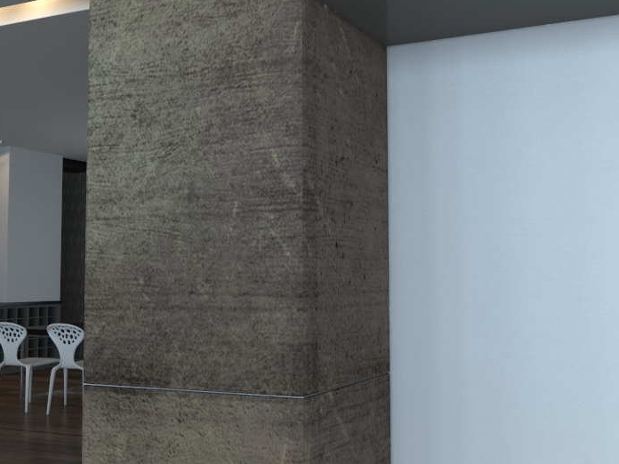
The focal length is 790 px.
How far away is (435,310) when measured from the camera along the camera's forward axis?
171cm

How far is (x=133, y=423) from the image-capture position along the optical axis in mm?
1565

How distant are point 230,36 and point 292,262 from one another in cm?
45

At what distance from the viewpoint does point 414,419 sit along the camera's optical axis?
1721 millimetres

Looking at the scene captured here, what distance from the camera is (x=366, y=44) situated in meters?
1.69

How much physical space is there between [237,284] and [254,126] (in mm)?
294

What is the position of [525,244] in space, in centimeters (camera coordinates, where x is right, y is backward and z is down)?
(45, -163, 3)

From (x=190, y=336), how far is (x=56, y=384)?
858 centimetres

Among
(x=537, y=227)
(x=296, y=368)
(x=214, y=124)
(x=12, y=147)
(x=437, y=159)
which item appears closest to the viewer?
(x=296, y=368)

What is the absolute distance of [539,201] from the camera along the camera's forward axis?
1617 mm

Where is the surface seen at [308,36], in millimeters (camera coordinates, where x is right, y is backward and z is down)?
(-2, -1451, -359)

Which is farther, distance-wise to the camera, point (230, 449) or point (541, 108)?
point (541, 108)

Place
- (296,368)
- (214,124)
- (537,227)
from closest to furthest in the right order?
(296,368) → (214,124) → (537,227)

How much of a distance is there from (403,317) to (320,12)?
2.24 ft

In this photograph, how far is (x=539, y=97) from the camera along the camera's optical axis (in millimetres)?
1628

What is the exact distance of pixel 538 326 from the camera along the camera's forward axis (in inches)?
63.2

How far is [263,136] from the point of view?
1462mm

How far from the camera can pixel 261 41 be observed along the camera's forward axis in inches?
58.1

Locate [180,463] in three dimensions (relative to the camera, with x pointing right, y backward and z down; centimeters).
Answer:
(-24, -151, 44)

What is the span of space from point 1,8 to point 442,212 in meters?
4.88

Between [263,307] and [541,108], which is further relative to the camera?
[541,108]

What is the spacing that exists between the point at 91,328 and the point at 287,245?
18.9 inches

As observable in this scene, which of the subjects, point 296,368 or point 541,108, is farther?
point 541,108
